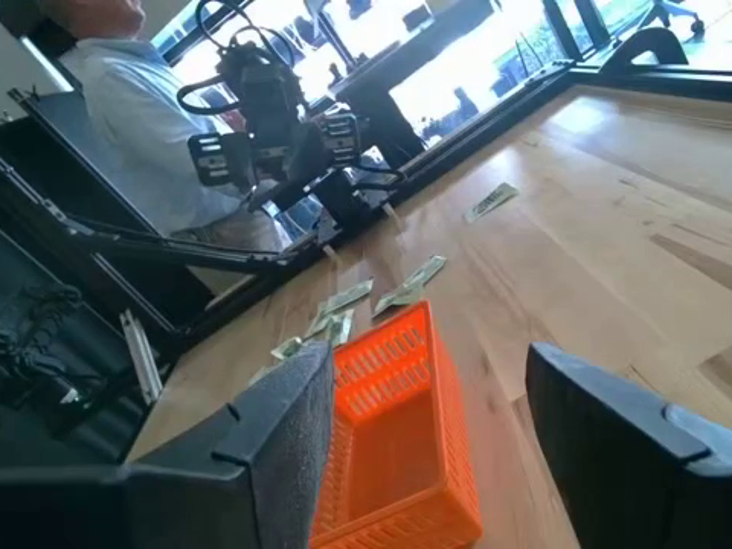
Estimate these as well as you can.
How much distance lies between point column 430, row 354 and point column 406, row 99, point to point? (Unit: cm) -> Roughly 99.3 cm.
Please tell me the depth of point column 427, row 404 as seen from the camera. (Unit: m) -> Roughly 0.337 m.
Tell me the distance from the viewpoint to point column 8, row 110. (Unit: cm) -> Roughly 257.5 cm.
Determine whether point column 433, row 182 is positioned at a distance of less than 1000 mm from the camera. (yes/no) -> Yes.
